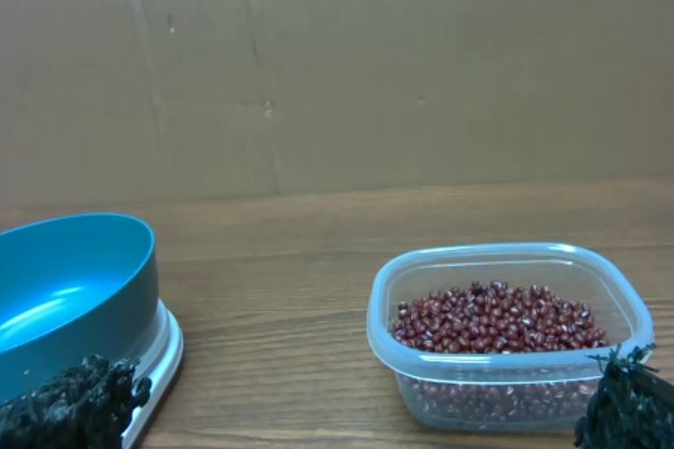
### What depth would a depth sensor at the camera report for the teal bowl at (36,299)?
approx. 374 mm

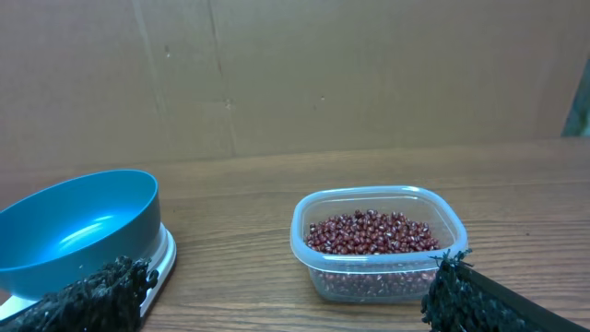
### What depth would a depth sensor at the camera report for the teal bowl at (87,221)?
approx. 374 mm

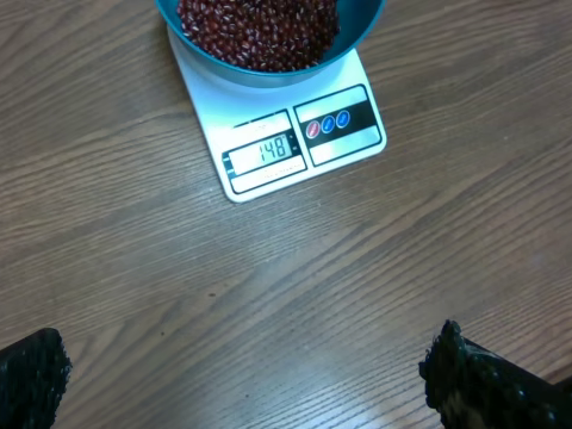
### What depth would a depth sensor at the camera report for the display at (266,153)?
approx. 334 mm

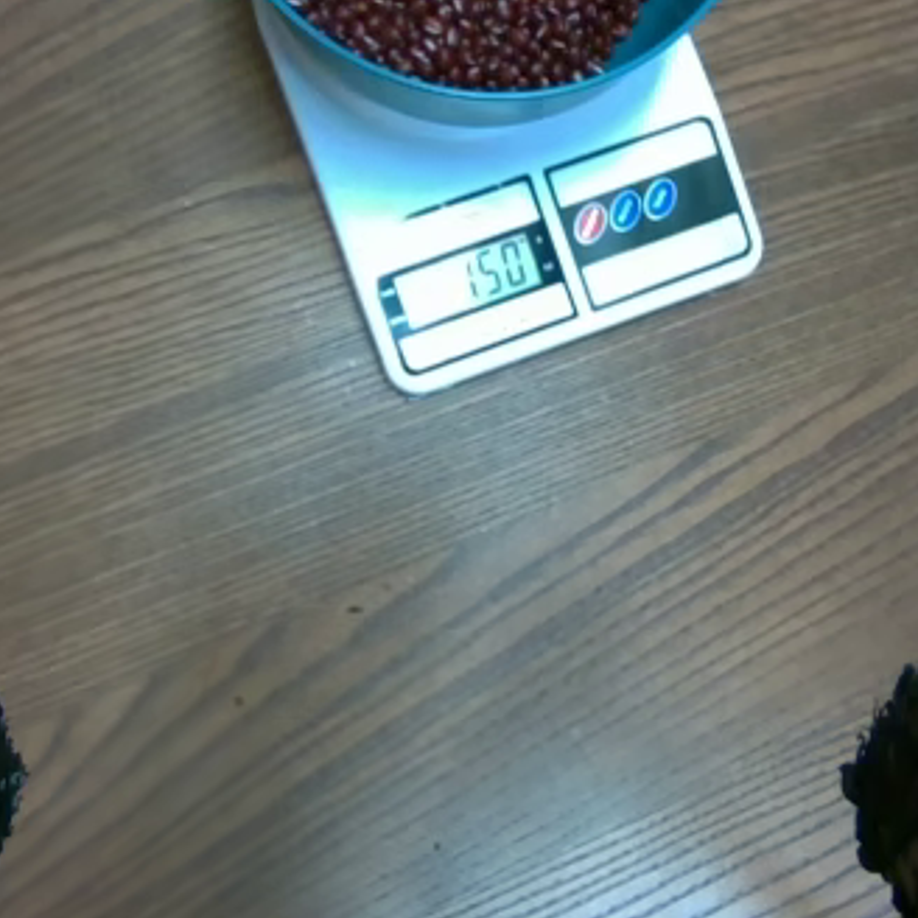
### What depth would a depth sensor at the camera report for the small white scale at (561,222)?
approx. 338 mm

